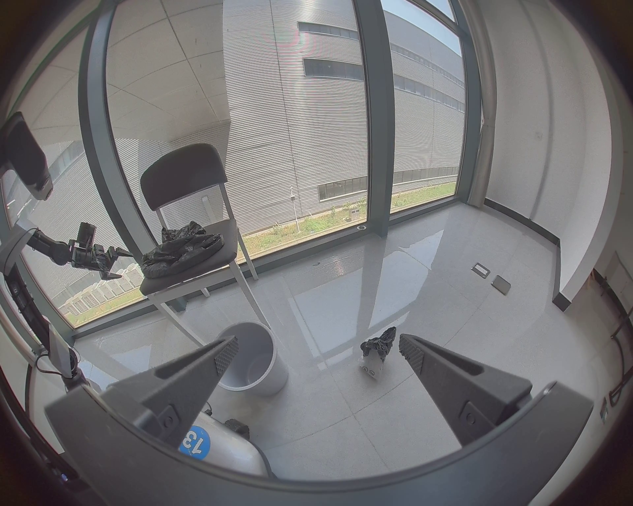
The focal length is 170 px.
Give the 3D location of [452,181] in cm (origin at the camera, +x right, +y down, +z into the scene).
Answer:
(166.2, -86.4, 161.0)

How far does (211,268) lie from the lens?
472 millimetres

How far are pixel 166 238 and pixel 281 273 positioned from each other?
2.185 ft

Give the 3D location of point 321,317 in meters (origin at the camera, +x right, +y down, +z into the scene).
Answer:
(0.031, 0.307, 0.783)

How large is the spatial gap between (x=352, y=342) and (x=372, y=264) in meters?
0.524

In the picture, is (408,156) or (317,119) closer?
(317,119)

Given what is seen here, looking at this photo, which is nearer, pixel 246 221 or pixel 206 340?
pixel 206 340

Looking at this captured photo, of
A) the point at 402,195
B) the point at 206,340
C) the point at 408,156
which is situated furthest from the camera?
the point at 402,195

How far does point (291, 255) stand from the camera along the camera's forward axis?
3.612 ft

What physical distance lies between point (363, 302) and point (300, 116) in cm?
104.8

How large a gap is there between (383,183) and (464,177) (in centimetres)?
154.7

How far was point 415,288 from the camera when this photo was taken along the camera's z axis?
2.747 ft

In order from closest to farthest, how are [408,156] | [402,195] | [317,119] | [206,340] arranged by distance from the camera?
[206,340] → [317,119] → [408,156] → [402,195]

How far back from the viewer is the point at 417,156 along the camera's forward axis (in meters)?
1.226

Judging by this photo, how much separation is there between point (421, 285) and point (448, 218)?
106.8 centimetres

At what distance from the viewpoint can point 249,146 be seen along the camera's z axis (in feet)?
2.496

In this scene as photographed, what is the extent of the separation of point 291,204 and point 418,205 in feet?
4.319

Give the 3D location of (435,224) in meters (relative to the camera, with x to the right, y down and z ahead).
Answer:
(1.095, -0.259, 1.343)

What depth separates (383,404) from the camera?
446mm

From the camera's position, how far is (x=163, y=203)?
58.7 centimetres

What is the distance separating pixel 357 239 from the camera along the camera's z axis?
1267mm

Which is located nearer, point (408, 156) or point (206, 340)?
point (206, 340)

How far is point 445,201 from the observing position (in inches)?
63.30
